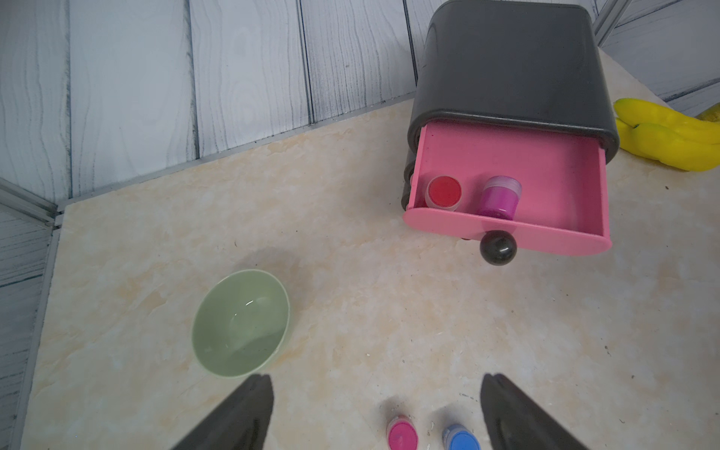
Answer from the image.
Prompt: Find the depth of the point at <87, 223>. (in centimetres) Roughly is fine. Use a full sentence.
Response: In this image, the depth of the point at <87, 223> is roughly 42 centimetres.

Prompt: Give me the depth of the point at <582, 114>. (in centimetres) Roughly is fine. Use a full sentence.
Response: Measured from the camera, the point at <582, 114> is 23 centimetres away.

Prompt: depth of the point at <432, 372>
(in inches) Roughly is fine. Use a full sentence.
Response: Along the camera's viewing axis, the point at <432, 372> is 12 inches out.

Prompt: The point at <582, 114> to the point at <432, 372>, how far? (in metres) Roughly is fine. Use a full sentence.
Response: Measured point to point, the point at <582, 114> and the point at <432, 372> are 0.30 metres apart.

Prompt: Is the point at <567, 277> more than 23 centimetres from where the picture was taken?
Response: Yes.

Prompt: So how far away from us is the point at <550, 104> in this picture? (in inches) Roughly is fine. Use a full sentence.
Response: The point at <550, 104> is at a depth of 9 inches.

